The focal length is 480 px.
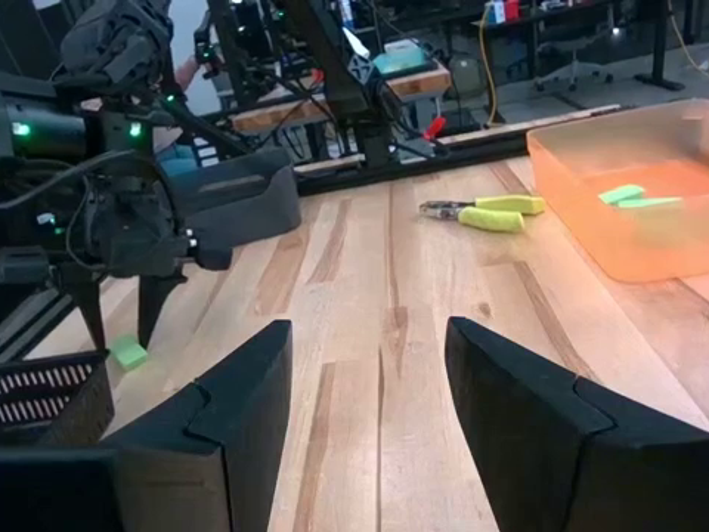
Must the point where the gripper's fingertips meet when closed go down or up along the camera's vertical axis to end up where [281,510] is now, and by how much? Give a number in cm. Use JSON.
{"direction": "down", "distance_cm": 11.4}

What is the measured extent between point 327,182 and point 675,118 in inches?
17.54

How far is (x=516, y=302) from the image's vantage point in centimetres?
38.8

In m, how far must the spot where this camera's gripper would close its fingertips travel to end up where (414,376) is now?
0.235

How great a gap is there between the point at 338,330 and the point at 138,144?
223mm

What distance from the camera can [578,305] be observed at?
14.49 inches

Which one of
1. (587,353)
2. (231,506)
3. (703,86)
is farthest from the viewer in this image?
(703,86)

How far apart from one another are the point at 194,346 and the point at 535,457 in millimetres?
391

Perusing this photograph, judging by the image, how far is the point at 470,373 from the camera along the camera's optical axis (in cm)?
10.1

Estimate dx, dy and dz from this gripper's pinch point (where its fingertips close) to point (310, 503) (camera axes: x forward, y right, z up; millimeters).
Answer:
(151, -30, -110)

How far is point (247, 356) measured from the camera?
0.085 meters

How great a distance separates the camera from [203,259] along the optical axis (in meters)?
0.431

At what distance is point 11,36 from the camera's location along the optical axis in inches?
111.56

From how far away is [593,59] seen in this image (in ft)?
14.642

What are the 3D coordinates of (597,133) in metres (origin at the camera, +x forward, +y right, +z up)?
(0.562, 0.278, 0.151)

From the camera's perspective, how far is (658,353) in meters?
0.308

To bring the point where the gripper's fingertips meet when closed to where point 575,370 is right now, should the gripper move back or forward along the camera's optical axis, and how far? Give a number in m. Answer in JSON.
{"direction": "forward", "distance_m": 0.200}

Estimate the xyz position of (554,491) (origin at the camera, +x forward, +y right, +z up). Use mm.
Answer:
(71, 29, -33)

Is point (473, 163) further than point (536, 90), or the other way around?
point (536, 90)

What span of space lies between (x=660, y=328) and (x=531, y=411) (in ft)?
1.005

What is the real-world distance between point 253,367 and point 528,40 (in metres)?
5.021

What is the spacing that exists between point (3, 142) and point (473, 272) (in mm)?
376

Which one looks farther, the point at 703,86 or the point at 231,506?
the point at 703,86

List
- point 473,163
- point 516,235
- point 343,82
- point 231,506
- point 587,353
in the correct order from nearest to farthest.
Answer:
point 231,506 < point 587,353 < point 516,235 < point 343,82 < point 473,163

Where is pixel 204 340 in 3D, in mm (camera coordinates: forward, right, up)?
(432, -136, -68)

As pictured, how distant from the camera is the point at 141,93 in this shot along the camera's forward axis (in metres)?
0.387

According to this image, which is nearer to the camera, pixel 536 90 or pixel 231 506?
pixel 231 506
